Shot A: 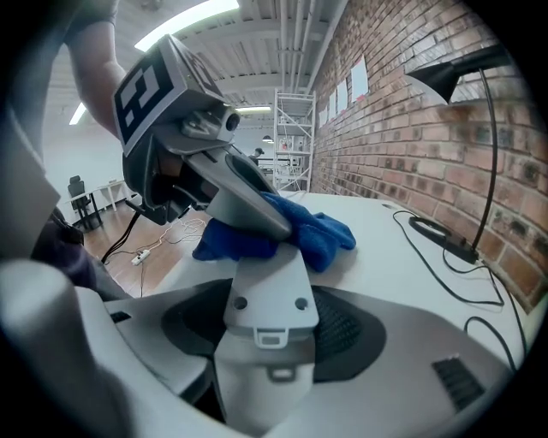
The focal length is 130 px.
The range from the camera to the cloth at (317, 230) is 0.11 m.
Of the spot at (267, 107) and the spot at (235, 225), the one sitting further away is the spot at (267, 107).
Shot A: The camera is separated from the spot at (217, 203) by 0.08 m.
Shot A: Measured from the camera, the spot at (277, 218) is 0.10 m away.
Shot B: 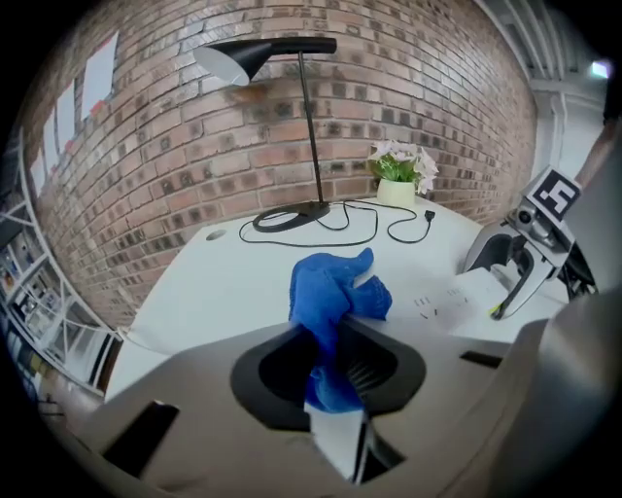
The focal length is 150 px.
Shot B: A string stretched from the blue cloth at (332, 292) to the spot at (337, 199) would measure 0.43 m.
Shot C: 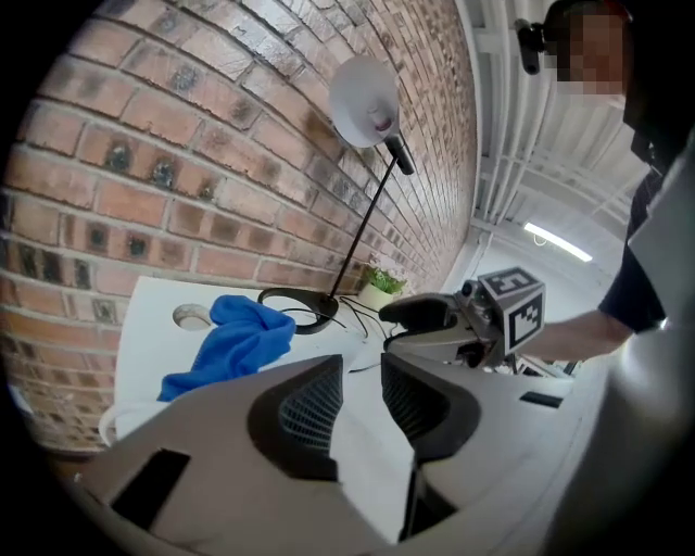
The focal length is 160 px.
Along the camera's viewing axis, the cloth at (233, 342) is 0.14 m out.
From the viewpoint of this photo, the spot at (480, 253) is 2.92 m away.
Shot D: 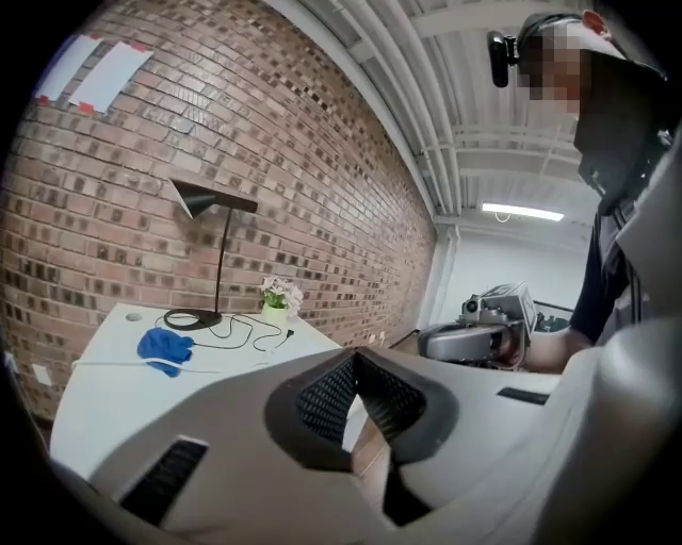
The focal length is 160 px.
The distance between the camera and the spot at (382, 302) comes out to 1.70 m.
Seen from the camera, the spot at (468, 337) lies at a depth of 0.12 m.
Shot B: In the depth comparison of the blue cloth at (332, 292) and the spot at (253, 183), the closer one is the blue cloth at (332, 292).
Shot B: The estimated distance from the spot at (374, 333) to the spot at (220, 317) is 0.18 m.
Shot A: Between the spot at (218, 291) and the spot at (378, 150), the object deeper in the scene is the spot at (378, 150).
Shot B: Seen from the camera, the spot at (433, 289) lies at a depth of 0.16 m.
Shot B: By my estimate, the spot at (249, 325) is 0.14 m from the camera.
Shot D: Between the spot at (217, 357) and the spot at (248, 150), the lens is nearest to the spot at (217, 357).
